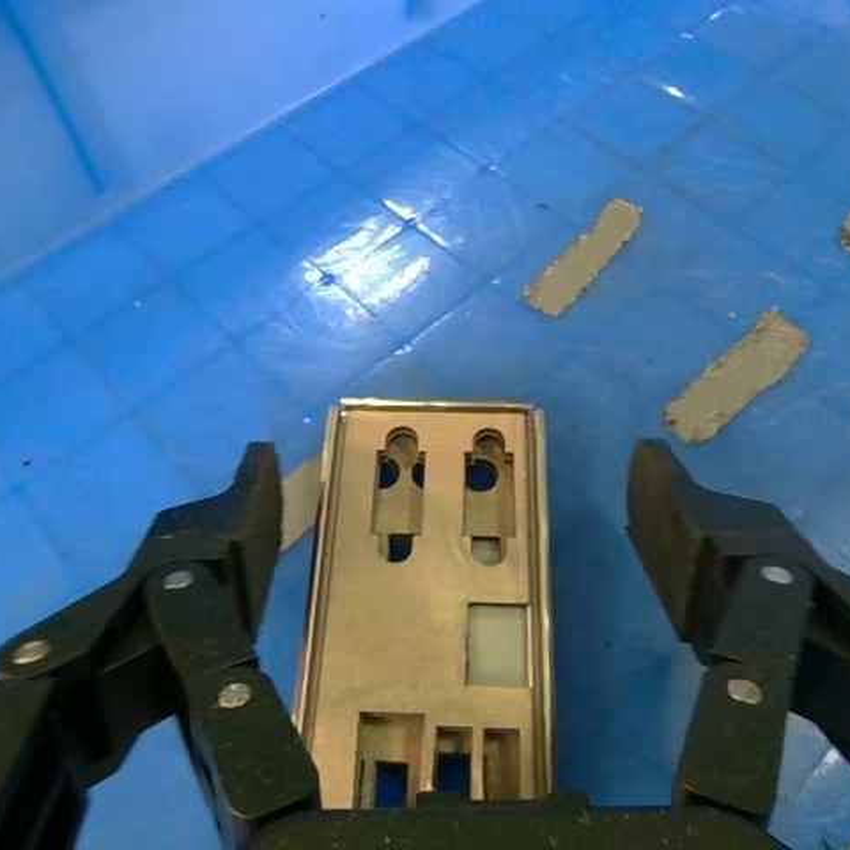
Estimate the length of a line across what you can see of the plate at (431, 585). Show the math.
Physical span ≈ 4.8 cm
Opposite edges: (311, 604), (548, 601)
Span in the image = √((548 - 311)² + (604 - 601)²) = 237 px
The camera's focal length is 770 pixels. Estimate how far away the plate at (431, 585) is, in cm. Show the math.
Distance = focal length · physical span / span in the image = 770 · 4.8 / 237 = 15.6 cm
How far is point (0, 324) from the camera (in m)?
0.213
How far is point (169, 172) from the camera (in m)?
0.235
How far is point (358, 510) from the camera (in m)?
0.168
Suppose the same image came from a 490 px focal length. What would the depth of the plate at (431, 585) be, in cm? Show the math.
Distance = focal length · physical span / span in the image = 490 · 4.8 / 237 = 9.9 cm
